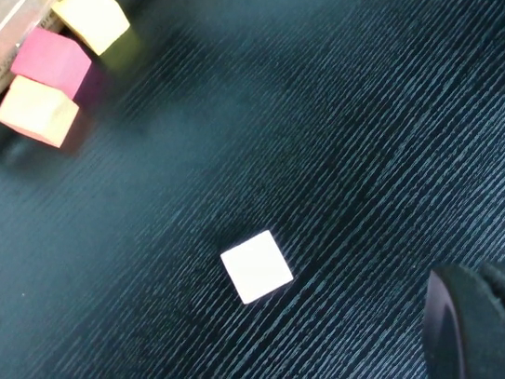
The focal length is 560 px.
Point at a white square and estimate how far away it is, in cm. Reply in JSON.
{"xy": [256, 264], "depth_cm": 38.2}
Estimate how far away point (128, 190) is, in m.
0.407
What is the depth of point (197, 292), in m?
0.385
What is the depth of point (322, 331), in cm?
37.3
